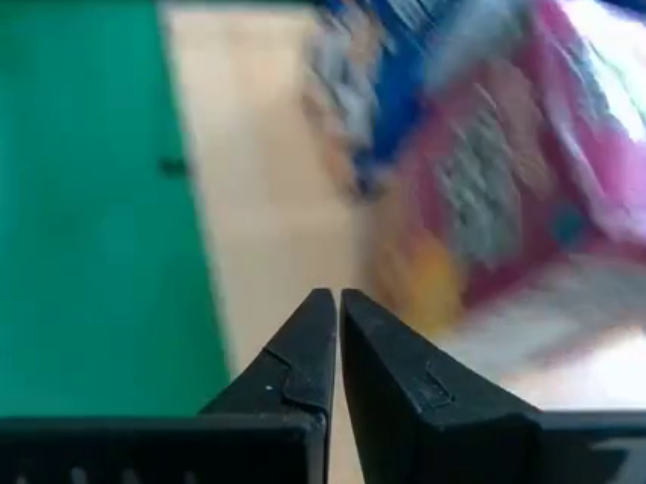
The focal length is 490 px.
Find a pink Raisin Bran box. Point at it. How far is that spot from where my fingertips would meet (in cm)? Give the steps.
Where the fingertips would meet: pixel (347, 315), depth ~ 10.9 cm
Pink Raisin Bran box: pixel (583, 204), depth ~ 10.2 cm
Forward = object depth - fingertip depth = 10.2 - 10.9 = -0.7 cm
Right of the fingertips ~ 4.9 cm
Down from the fingertips ~ -2.4 cm
Straight-line distance = sqrt(forward**2 + right**2 + down**2) = sqrt((-0.7)**2 + 4.9**2 + (-2.4)**2) = 5.5 cm
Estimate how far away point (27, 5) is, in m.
0.44
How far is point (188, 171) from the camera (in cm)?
39.4
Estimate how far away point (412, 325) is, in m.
0.17
